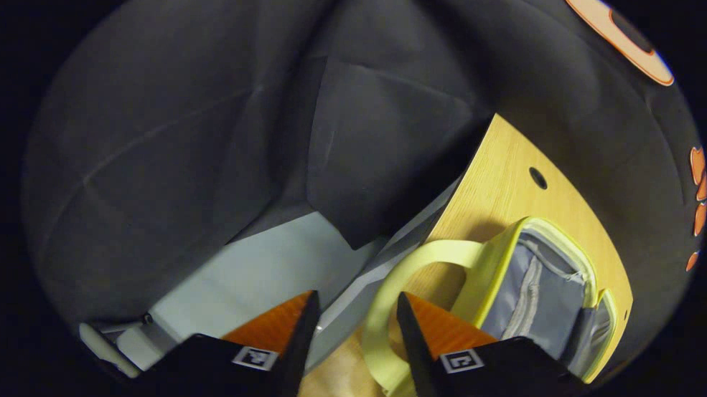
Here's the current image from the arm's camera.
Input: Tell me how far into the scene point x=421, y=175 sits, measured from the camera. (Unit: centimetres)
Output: 65.5 cm
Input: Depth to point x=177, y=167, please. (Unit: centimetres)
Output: 33.5 cm
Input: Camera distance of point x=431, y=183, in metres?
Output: 0.673 m
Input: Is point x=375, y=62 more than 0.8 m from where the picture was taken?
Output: No
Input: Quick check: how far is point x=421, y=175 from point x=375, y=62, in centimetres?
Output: 38.4 cm
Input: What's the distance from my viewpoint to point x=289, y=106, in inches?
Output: 19.1 in
